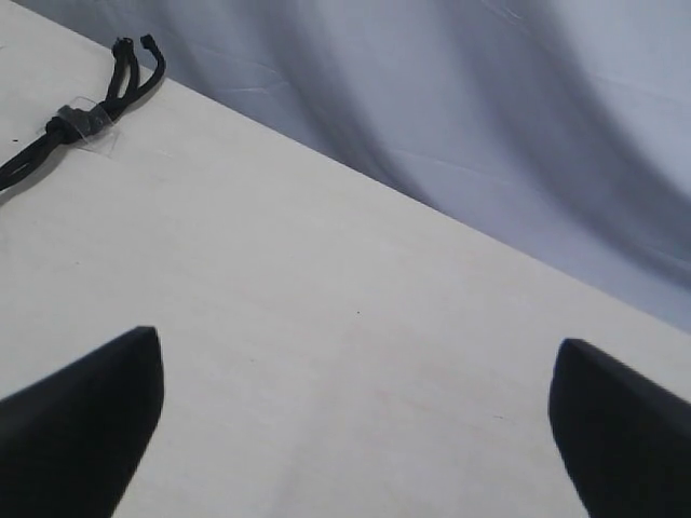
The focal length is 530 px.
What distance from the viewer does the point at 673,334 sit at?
533 millimetres

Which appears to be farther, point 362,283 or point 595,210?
point 595,210

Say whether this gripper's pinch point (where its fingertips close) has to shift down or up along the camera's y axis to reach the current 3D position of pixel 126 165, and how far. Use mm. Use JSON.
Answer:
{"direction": "up", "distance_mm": 93}

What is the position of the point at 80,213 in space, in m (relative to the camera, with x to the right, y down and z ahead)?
(-0.198, -0.018, 0.401)

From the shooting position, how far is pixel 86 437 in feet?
0.295

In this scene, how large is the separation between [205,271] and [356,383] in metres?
0.141

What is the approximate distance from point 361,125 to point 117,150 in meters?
0.479

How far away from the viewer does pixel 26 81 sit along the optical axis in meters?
0.467

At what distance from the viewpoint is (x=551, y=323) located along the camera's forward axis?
0.488m

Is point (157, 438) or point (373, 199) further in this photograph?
point (373, 199)

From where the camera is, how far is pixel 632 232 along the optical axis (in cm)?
81.9

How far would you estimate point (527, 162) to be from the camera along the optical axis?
2.684 feet

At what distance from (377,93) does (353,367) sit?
0.541 meters

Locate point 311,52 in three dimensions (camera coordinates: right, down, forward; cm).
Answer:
(-5.1, -28.4, 82.0)

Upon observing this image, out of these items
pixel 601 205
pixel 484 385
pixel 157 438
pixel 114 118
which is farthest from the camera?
pixel 601 205

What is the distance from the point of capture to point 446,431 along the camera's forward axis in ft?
1.264

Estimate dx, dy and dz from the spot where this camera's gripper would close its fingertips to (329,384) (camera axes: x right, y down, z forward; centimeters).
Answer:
(-1.2, 7.1, 25.8)

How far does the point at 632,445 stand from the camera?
3.56 inches

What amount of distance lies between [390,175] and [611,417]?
2.675 ft

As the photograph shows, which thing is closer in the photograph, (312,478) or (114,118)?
(312,478)

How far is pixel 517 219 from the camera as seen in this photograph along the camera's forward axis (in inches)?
33.74

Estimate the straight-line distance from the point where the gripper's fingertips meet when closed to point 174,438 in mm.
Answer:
245

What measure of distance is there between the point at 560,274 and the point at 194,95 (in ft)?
1.327

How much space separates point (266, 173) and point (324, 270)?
0.374 ft

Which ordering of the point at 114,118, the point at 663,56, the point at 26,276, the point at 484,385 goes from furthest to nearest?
the point at 663,56 → the point at 114,118 → the point at 484,385 → the point at 26,276

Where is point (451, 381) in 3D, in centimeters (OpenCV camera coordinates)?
(8.3, 11.2, 41.3)

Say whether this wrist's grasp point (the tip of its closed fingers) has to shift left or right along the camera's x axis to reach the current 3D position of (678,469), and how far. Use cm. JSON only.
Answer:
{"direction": "right", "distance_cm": 4.7}
